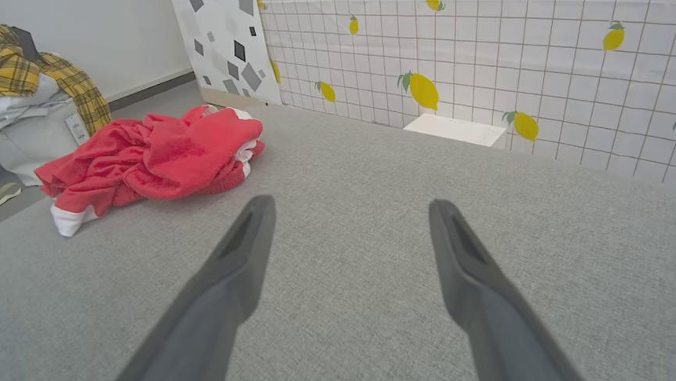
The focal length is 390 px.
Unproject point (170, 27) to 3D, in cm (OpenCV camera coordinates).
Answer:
(-85.6, -83.4, 193.8)

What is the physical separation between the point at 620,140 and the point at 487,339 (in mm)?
868

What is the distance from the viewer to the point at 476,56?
0.849 metres

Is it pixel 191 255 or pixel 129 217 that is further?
pixel 129 217

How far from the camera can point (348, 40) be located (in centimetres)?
105.5

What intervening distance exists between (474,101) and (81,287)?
0.852 meters

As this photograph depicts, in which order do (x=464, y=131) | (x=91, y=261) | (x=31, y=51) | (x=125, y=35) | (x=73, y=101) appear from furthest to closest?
(x=125, y=35), (x=73, y=101), (x=31, y=51), (x=464, y=131), (x=91, y=261)

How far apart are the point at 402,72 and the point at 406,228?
78.0cm

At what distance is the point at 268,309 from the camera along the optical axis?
257 millimetres

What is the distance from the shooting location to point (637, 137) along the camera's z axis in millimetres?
728

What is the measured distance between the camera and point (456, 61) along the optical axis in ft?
2.902

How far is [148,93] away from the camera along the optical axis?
1979 millimetres

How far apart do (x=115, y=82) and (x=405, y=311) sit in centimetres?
205.9

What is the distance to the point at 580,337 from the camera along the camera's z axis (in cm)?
20.9

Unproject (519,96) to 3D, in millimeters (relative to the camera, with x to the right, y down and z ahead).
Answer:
(396, -206, 834)

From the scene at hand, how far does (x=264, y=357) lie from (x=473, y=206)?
194mm

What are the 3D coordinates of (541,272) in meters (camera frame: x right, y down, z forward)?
(0.130, 0.052, 0.249)

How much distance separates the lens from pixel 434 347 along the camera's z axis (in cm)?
21.8

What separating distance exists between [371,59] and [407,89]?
130mm

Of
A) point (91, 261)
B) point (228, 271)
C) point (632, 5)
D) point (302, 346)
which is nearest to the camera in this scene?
point (228, 271)

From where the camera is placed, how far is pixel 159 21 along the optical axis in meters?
1.894

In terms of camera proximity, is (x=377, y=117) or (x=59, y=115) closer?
(x=377, y=117)
